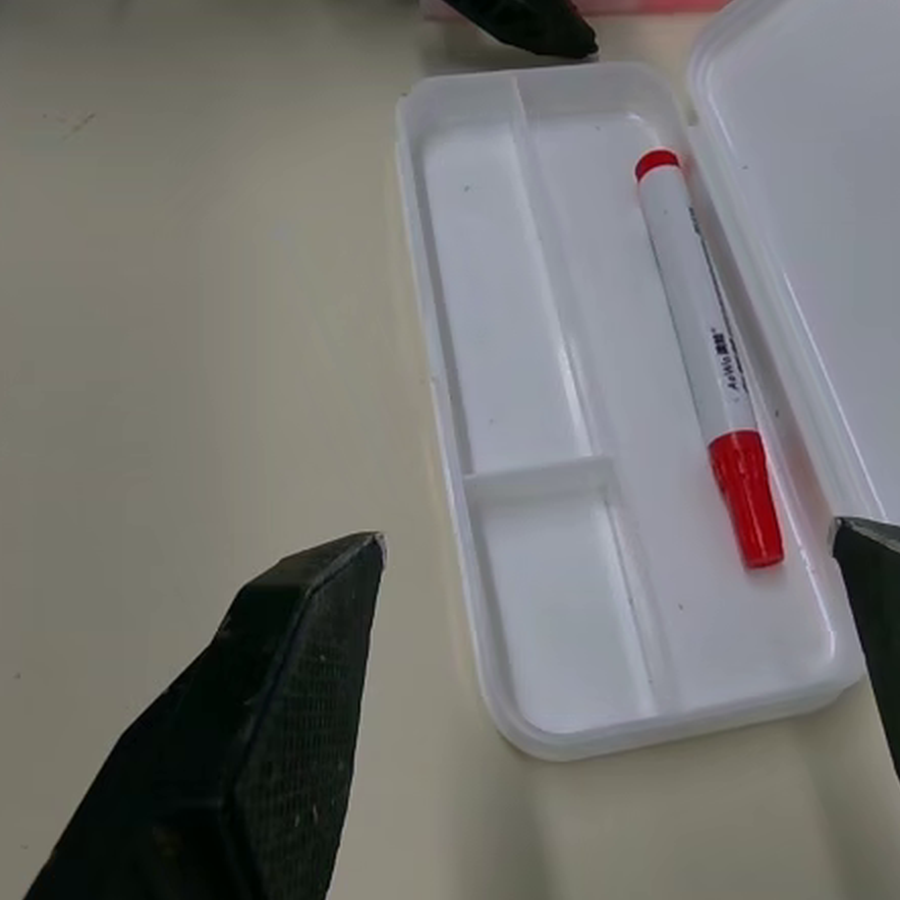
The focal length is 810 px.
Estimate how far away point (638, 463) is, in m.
0.20
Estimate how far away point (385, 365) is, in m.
0.21
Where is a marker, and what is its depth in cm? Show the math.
Pixel: (709, 351)
Opposite edges: (686, 365), (735, 351)
Apparent size = sqrt((735 - 686)**2 + (365 - 351)**2) = 51 px
Real size ~ 1.3 cm
Distance from the camera = focal length * real size / apparent size = 810 * 1.3 / 51 = 20.6 cm
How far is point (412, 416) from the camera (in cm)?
20.6
